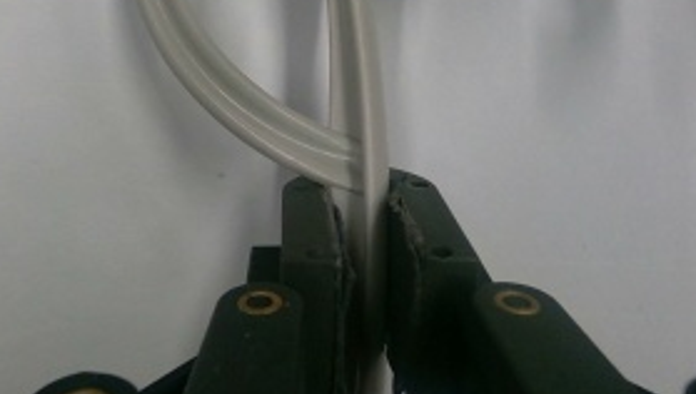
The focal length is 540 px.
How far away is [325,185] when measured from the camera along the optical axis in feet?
0.333

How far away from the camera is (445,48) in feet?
0.442

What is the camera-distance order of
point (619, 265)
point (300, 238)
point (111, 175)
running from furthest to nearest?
point (619, 265) → point (111, 175) → point (300, 238)

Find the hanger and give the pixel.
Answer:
[357, 71]

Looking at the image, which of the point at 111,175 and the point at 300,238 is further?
the point at 111,175

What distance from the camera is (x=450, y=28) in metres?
0.136

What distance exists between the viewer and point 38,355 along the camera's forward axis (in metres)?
0.109

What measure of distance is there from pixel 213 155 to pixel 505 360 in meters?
0.065

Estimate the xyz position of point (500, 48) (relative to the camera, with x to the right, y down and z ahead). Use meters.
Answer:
(0.037, -0.037, 0.137)

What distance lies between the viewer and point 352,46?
0.357ft

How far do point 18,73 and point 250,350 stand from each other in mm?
101

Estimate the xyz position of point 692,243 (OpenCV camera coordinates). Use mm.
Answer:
(78, 10, 130)

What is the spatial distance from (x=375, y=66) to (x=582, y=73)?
0.060 meters

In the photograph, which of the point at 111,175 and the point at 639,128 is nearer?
the point at 111,175

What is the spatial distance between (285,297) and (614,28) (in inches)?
4.62

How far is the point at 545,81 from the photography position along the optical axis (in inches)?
5.35

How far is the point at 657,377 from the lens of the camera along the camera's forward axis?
0.122m

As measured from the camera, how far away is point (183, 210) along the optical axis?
99mm
